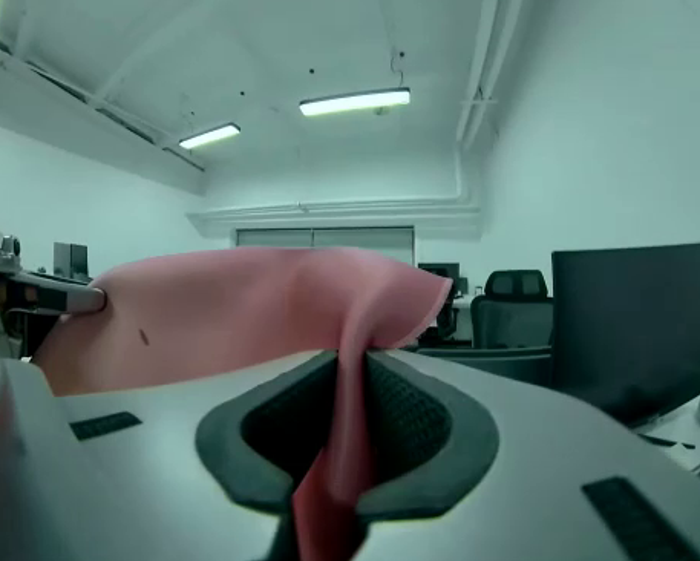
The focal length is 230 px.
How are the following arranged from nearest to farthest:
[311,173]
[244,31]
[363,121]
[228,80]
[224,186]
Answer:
[244,31] < [228,80] < [363,121] < [311,173] < [224,186]

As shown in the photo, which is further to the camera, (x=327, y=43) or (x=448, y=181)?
(x=448, y=181)

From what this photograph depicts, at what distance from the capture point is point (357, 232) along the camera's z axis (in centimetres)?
369.9

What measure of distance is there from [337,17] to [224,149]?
341.3 cm

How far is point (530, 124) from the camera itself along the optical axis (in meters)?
1.352

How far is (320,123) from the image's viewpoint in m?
2.944

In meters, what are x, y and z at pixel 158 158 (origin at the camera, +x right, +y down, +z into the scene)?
(-3.449, -1.973, 3.031)

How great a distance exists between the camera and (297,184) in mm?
3600

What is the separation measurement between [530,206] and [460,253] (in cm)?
154.9

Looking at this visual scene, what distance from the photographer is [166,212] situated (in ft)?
11.230

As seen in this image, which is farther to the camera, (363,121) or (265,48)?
(363,121)

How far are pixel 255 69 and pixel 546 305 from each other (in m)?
3.497

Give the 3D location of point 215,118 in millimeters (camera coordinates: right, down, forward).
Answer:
(-2189, -2445, 2772)

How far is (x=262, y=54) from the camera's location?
167.9cm

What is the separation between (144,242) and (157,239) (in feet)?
0.800

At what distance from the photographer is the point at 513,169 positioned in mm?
1832

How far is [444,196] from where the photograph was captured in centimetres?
260.7

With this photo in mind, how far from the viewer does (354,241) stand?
12.235 ft

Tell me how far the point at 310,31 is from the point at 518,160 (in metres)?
2.440

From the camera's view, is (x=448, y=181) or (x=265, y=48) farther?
(x=448, y=181)

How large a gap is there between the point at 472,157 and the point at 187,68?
410.5 cm

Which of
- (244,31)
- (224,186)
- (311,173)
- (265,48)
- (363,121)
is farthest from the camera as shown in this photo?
(224,186)

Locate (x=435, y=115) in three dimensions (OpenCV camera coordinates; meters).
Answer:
(1.197, -2.221, 2.526)
